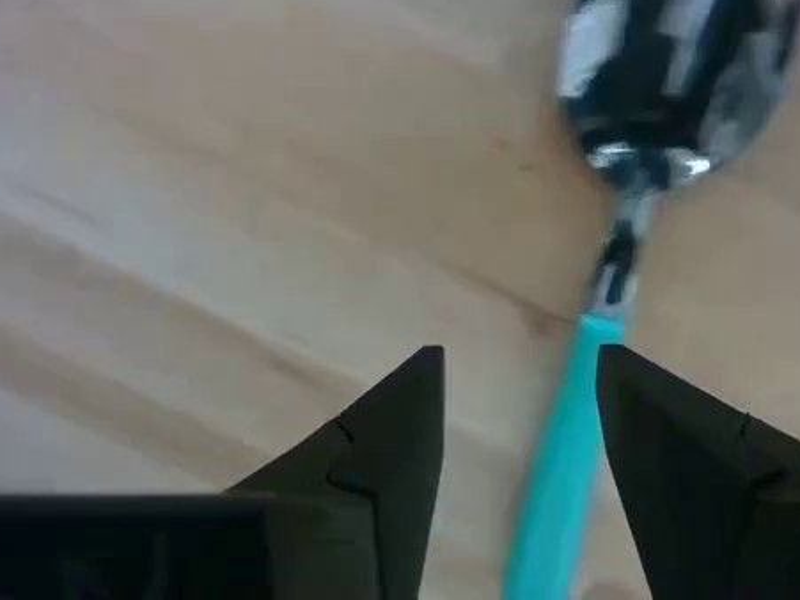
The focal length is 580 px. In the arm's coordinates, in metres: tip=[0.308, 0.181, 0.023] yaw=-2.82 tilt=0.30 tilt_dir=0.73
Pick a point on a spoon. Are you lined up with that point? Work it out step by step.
Spoon: pixel (682, 25)
Where the gripper would land: (558, 299)
Error right in the image ≈ 0.018 m
Error up in the image ≈ 0.059 m
Image right, in the arm's axes = (cos(yaw), sin(yaw)) = (cos(-2.82), sin(-2.82)) = (-0.949, -0.316)
Image up, in the arm's axes = (-sin(yaw), cos(yaw)) = (0.316, -0.949)
Move = error right * image right + error up * image up = 0.018 * (-0.949, -0.316) + 0.059 * (0.316, -0.949) = (0.002, -0.062) m
New position = tip + move = (0.308, 0.181) + (0.002, -0.062) = (0.310, 0.119) m
Length of the move = sqrt(0.002^2 + (-0.062)^2) = 0.062 m
Lined up (within 0.02 m)? 0.062 >= 0.02, so no
